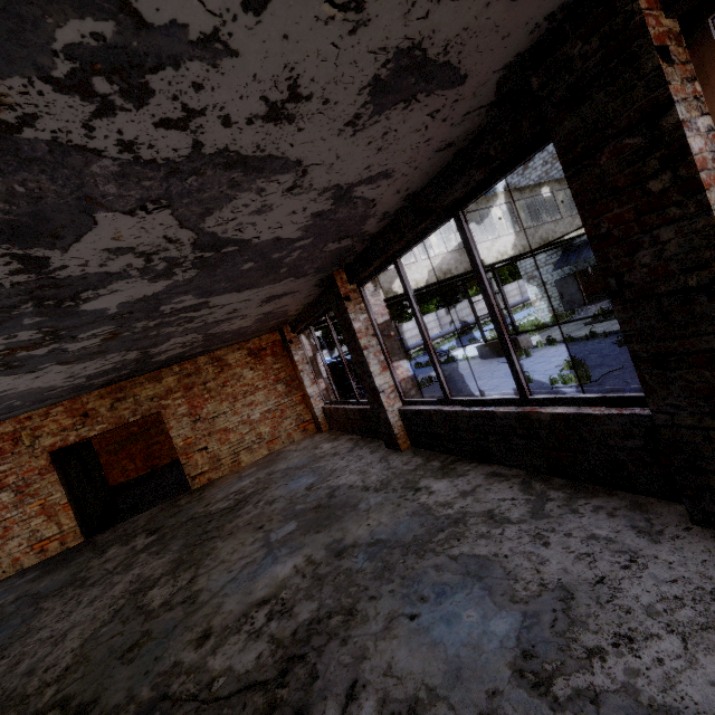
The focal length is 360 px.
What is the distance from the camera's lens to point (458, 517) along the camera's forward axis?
11.4ft

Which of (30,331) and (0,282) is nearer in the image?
(0,282)

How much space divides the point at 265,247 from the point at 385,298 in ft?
36.0

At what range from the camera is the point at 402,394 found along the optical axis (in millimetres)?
5980

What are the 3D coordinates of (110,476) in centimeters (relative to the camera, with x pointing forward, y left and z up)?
(1598, 1106, -532)

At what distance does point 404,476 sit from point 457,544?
1858 millimetres

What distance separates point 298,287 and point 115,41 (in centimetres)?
483

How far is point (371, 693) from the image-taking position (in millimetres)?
2072

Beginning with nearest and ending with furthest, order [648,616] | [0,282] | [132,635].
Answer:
[648,616], [0,282], [132,635]

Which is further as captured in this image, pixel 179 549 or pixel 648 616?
pixel 179 549

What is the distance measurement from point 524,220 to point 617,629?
86.6 feet

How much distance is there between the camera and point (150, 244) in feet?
8.96

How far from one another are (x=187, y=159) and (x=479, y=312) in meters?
47.5

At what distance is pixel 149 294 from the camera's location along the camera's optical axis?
3.75 m

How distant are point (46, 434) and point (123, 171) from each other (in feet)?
29.9

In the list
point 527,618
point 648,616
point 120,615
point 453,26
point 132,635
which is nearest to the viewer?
point 453,26

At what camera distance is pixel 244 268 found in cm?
409

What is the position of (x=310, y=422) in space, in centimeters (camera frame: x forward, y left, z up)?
(1058, 140, -193)

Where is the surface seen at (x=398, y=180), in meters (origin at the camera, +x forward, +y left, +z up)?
(3.31, -0.38, 1.64)

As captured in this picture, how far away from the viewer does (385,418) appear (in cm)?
605

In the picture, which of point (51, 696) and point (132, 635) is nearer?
point (51, 696)

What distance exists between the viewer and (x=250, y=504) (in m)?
6.28

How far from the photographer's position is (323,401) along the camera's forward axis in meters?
10.2
